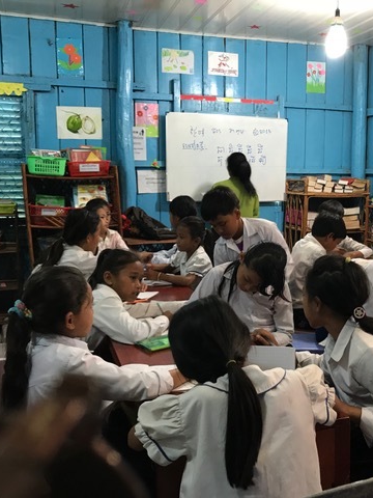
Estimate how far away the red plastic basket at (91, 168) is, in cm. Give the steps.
Opposite edges: (67, 169), (110, 167)
True span ≈ 34.8 cm
Span in pixels = √((110 - 67)² + (169 - 167)²) = 43 px
Focal length ≈ 540 px
Depth = focal length · true span / span in pixels = 540 · 34.8 / 43 = 437.0 cm
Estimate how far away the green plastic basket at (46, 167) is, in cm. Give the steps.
Opposite edges: (26, 164), (66, 167)
True span ≈ 31.4 cm
Span in pixels = √((66 - 26)² + (167 - 164)²) = 40 px
Depth = focal length · true span / span in pixels = 540 · 31.4 / 40 = 423.9 cm
